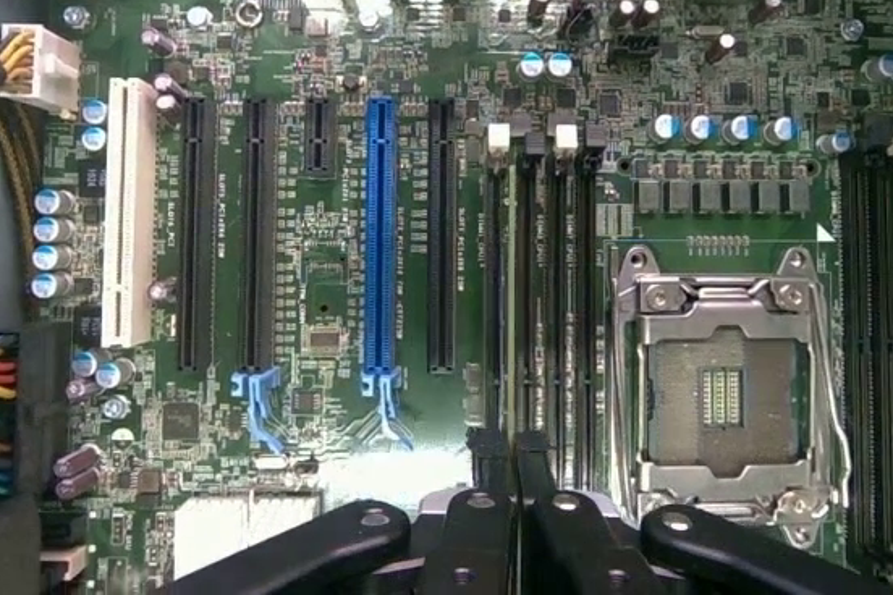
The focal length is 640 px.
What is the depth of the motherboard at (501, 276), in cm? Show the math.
True size ≈ 27.2 cm
Opposite edges: (34, 289), (844, 268)
Apparent size = √((844 - 34)² + (289 - 268)²) = 810 px
Depth = focal length × true size / apparent size = 640 × 27.2 / 810 = 21.5 cm
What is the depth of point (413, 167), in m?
0.218
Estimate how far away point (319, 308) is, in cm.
21.5
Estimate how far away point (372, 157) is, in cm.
21.2
